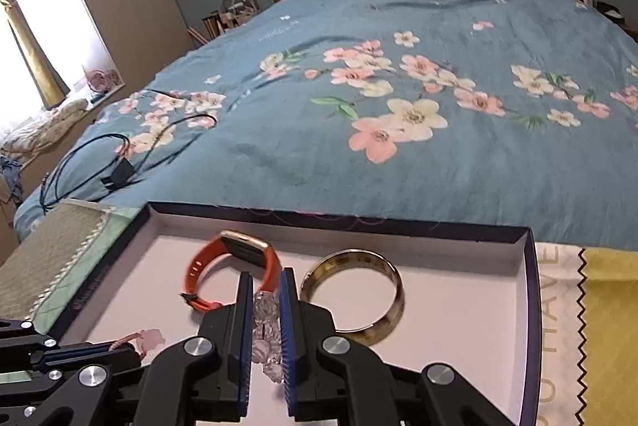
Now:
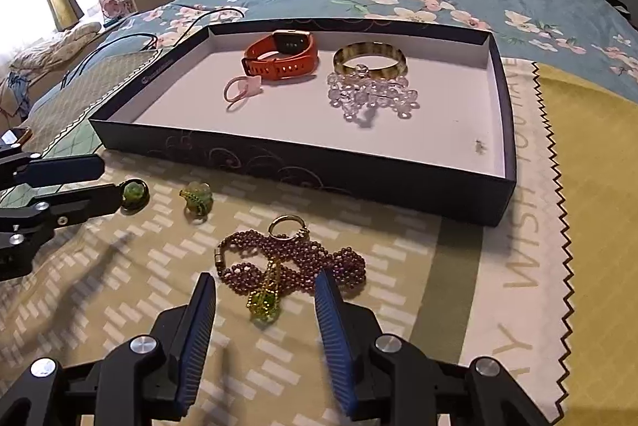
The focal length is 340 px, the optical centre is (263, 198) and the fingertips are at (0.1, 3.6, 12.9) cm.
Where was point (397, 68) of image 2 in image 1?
[388, 318]
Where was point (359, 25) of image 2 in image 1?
[337, 221]
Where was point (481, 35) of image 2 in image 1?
[512, 230]
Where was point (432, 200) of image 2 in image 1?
out of view
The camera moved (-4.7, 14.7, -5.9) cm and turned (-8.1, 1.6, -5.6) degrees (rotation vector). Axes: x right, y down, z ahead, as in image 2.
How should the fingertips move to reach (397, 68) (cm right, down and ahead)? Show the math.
Match in image 1: (388, 318)
Lens distortion: too large to triangulate
Depth by eye ~ 23.7 cm
Right of the camera ~ 10.5 cm
Down from the camera ~ -10.1 cm
Offset = (right, down, depth) - fingertips = (10.5, -10.1, 23.7) - (0.1, 3.6, 12.9) = (10.4, -13.7, 10.8) cm
If I closed now, would that point be between the fingertips? no
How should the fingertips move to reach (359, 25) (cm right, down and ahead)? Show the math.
Match in image 1: (337, 221)
Lens distortion: too large to triangulate
Depth by eye ~ 27.3 cm
Right of the camera ~ 8.8 cm
Down from the camera ~ -15.7 cm
Offset = (right, down, depth) - fingertips = (8.8, -15.7, 27.3) - (0.1, 3.6, 12.9) = (8.7, -19.3, 14.4) cm
If I closed now, would that point be between the fingertips? no
